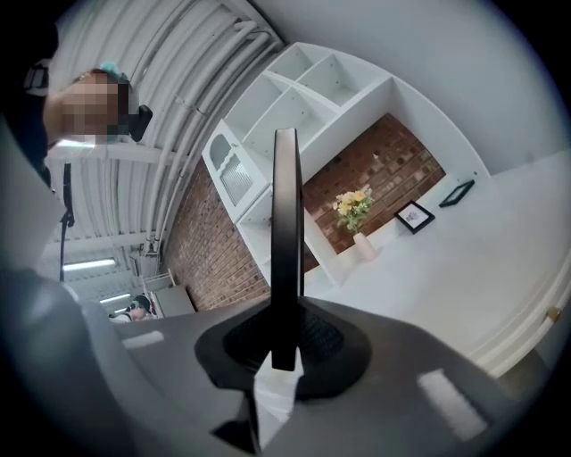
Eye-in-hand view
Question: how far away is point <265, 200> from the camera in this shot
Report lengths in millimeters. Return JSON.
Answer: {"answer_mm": 611}

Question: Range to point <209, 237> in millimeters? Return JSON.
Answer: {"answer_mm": 1333}

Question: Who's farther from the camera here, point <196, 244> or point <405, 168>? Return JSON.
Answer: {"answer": "point <196, 244>"}

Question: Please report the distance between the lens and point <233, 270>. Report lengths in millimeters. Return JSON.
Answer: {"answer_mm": 1181}

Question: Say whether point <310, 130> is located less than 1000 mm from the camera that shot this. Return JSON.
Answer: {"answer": true}

